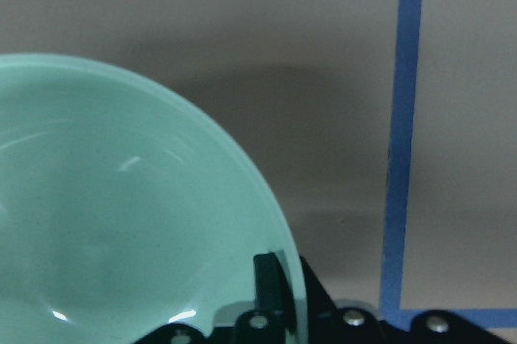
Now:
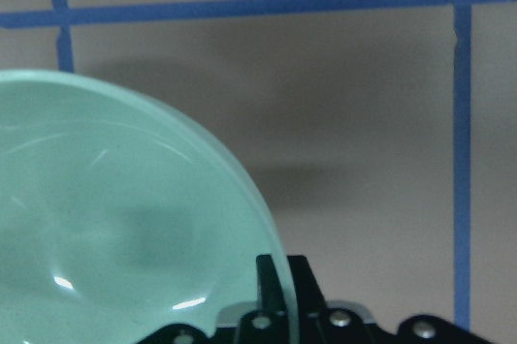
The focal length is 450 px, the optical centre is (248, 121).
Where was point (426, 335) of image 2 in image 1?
on the gripper
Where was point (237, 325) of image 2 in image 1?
on the gripper
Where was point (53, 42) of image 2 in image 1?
out of view
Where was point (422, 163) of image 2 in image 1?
out of view
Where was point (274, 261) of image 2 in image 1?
on the gripper
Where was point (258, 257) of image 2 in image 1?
on the gripper
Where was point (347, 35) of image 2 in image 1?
out of view
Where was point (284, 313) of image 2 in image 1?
on the gripper
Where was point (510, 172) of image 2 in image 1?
[475, 17]
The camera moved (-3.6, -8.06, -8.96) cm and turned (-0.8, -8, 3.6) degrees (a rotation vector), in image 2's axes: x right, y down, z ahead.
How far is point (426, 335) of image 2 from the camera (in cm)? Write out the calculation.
Match in image 1: it moves with the camera, so can't triangulate
Estimated depth ≈ 10.4 cm
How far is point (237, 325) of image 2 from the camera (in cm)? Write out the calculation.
Match in image 1: it moves with the camera, so can't triangulate
Estimated depth ≈ 12.0 cm
